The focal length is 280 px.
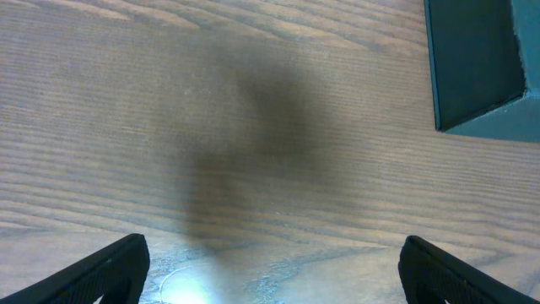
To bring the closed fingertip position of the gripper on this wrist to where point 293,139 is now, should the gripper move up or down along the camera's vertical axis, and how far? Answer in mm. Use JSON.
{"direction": "up", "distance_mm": 44}

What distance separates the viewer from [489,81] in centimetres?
19.9

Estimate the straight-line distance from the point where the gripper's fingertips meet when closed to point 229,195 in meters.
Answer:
0.124

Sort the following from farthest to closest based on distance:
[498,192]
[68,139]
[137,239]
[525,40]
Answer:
[498,192] > [68,139] > [525,40] > [137,239]

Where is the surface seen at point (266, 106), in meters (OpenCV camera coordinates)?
(-0.005, -0.039, 0.237)

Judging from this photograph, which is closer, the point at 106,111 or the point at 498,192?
the point at 106,111

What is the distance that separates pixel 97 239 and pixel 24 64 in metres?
0.155

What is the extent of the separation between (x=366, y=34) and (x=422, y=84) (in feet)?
0.238

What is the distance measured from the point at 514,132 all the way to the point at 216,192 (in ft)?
0.855

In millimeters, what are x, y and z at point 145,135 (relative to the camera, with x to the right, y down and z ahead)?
(-101, -13, 218)

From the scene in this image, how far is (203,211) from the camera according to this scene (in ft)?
0.689

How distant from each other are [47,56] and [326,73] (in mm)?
238

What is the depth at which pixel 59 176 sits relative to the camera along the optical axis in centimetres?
20.3

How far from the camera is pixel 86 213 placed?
200mm

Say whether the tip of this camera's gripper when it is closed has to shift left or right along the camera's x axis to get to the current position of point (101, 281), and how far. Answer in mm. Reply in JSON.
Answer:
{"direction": "left", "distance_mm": 44}

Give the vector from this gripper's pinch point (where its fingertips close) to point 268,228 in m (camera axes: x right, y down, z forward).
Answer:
(-0.002, 0.025, 0.118)

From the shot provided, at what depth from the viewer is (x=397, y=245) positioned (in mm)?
223

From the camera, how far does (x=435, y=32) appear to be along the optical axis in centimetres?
26.6

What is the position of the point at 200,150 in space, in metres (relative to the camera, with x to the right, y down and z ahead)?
(-0.058, -0.001, 0.221)

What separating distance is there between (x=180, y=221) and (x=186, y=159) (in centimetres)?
4.8

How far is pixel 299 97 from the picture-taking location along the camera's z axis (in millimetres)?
243

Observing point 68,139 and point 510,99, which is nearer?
point 510,99

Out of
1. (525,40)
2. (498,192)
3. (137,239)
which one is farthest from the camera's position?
(498,192)

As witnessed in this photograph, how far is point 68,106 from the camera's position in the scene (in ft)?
0.709

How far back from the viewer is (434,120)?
0.835 ft

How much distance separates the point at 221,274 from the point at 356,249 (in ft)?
0.350
